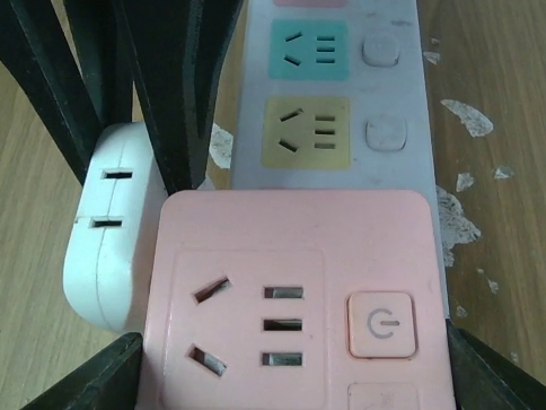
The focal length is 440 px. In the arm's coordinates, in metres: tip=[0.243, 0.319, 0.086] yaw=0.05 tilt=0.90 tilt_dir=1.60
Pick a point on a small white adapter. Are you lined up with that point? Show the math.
Small white adapter: at (111, 251)
Where the gripper would land if lowered straight down: (293, 356)
Gap right in the image ~ -0.039 m
Gap up in the image ~ 0.020 m
Image right, in the arm's axes = (cos(yaw), sin(yaw)) = (cos(0.05), sin(0.05)) = (0.999, 0.050)
Image up, in the arm's axes = (-sin(yaw), cos(yaw)) = (-0.050, 0.999)
Move = gap right * image right + gap up * image up = -0.039 * (0.999, 0.050) + 0.020 * (-0.050, 0.999) = (-0.040, 0.018) m
New position = tip + move = (0.243, 0.319) + (-0.040, 0.018) = (0.203, 0.337) m
Distance to move = sqrt((-0.040)**2 + 0.018**2) = 0.044 m
Lined up (within 0.02 m)? 0.044 >= 0.02, so no
